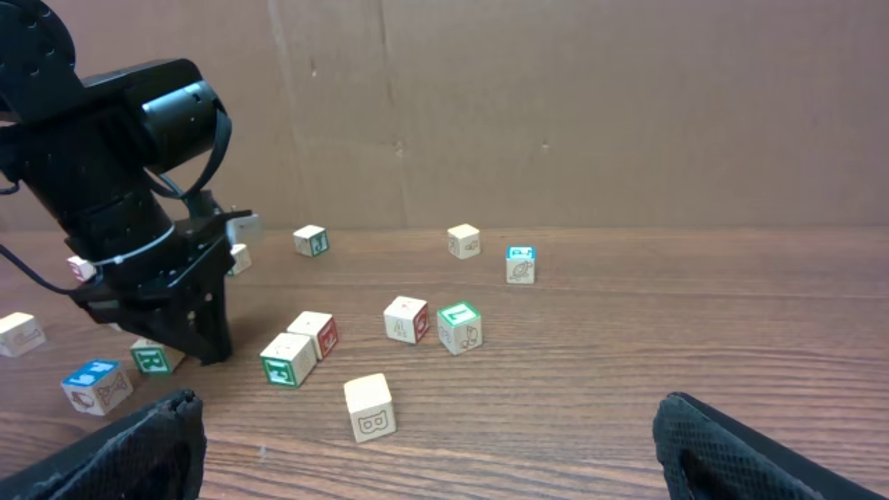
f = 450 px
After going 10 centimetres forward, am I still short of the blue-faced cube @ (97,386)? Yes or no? Yes
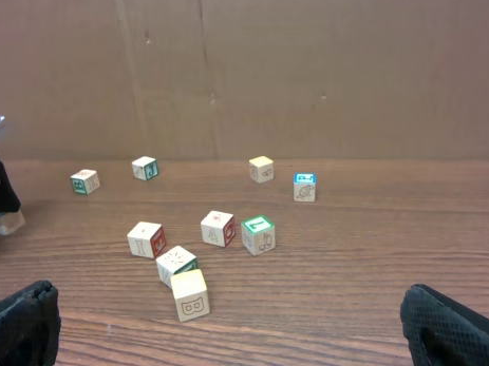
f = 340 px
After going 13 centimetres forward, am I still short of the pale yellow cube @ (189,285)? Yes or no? Yes
